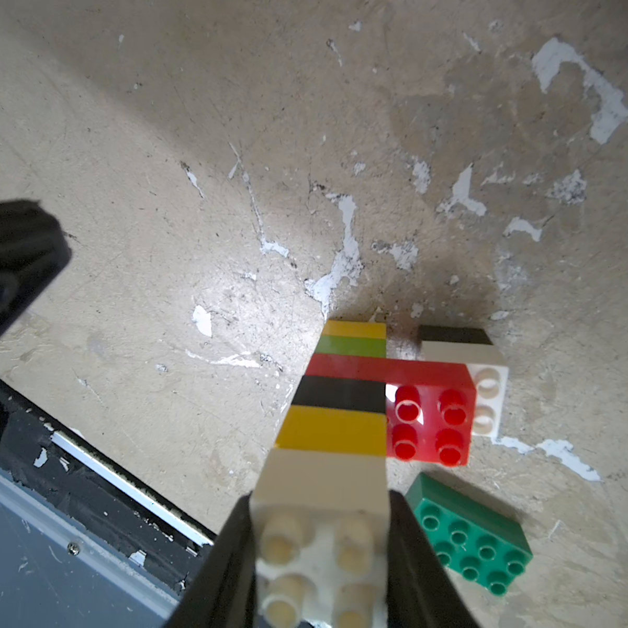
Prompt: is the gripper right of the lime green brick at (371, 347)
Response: Nope

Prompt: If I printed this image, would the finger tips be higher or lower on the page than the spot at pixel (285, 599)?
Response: Higher

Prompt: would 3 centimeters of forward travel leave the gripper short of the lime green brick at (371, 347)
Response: Yep

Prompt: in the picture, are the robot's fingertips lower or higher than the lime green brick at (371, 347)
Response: Lower

